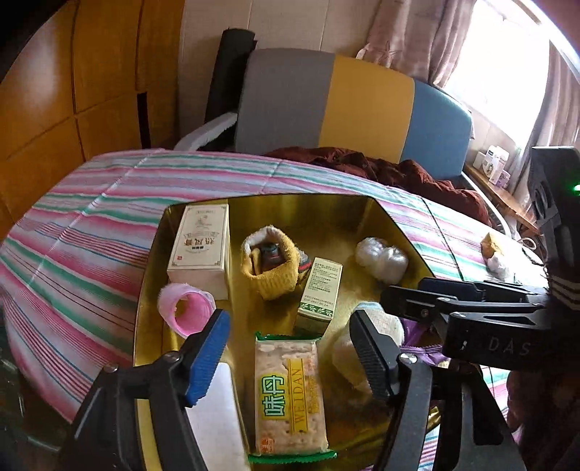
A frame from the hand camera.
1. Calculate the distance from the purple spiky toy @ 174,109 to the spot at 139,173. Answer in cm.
This image doesn't seem to have a purple spiky toy in it.
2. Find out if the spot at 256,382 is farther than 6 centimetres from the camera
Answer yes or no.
Yes
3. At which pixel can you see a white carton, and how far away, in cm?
199,250, 19.0 centimetres
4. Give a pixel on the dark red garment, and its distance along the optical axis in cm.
399,170, 76.3 centimetres
